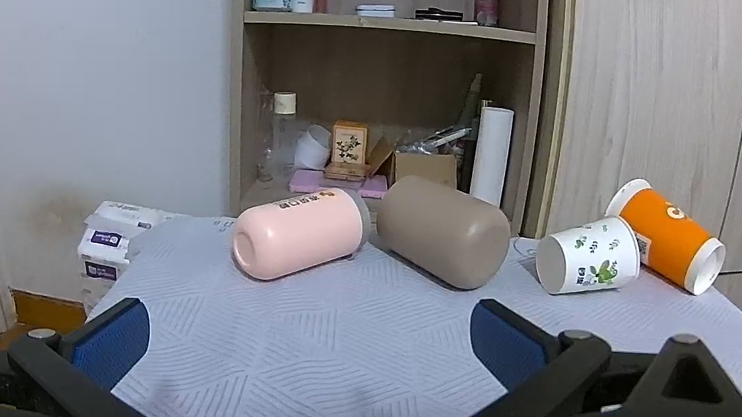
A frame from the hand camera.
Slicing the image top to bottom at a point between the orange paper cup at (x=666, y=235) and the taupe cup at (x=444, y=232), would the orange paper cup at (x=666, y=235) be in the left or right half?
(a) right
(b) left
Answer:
(a)
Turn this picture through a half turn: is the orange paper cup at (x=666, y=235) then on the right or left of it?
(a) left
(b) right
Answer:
(a)
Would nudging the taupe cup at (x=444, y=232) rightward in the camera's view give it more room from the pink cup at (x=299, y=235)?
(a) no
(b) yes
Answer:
(b)
